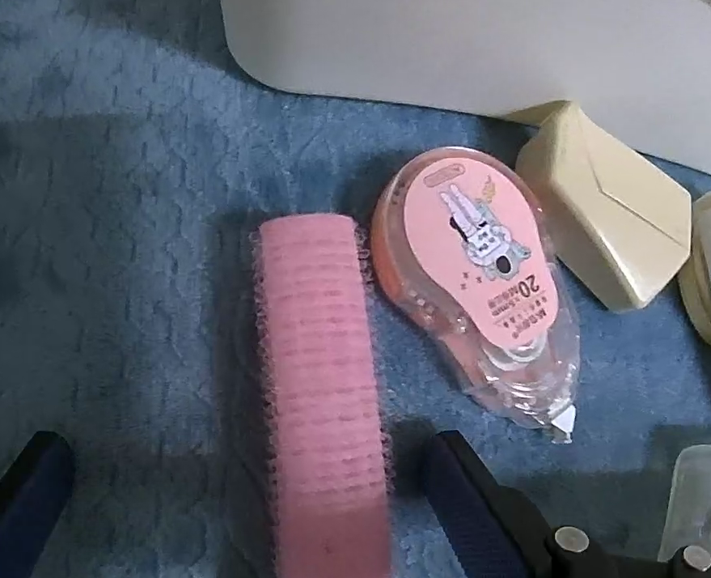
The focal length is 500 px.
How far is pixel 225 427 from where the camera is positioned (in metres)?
0.107

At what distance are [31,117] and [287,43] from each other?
0.253 ft

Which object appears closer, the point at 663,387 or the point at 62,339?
the point at 62,339

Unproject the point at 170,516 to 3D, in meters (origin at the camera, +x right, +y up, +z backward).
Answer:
(-0.040, -0.052, -0.099)

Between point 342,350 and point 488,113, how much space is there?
89 millimetres

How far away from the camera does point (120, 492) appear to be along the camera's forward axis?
9.7cm

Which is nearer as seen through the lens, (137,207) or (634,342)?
(137,207)

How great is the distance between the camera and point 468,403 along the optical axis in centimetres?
12.1

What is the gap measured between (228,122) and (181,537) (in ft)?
0.349

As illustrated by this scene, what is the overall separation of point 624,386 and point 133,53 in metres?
0.178

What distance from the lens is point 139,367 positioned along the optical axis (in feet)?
0.347

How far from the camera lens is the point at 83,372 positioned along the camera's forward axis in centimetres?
10.2

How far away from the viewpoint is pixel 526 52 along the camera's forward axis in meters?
0.111

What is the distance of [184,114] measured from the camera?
12.5cm

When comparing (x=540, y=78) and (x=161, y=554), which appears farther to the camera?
(x=540, y=78)

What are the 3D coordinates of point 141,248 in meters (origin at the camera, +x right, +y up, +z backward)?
(-0.052, 0.010, -0.113)

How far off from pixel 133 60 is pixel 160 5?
0.026m

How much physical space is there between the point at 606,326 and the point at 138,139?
144mm

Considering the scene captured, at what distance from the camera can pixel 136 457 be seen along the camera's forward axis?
3.95 inches

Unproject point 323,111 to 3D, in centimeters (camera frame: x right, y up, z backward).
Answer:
(-0.7, 5.0, -13.4)

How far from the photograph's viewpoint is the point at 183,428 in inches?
4.12
